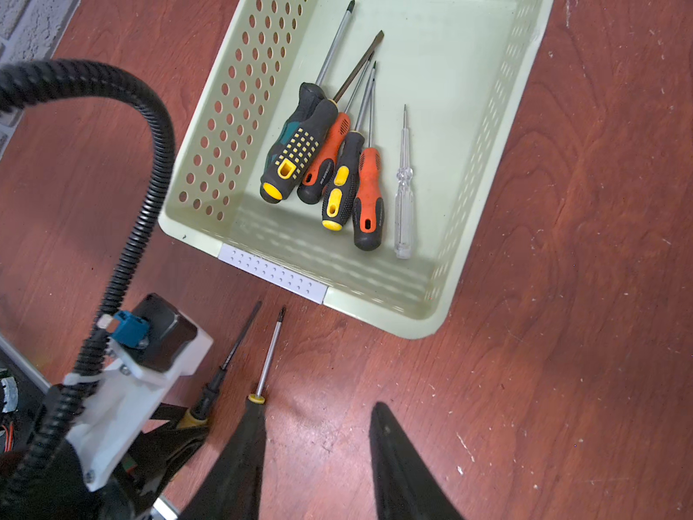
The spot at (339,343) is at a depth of 24.8 cm.
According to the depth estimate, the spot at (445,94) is 26.5 cm from the camera.
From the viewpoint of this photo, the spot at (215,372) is 26.3 cm away.
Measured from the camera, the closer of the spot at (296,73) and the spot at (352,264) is the spot at (352,264).
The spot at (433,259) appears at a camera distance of 24.5 cm.
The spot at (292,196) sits 27.7 cm from the camera.
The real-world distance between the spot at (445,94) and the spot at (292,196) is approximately 16.1 cm.
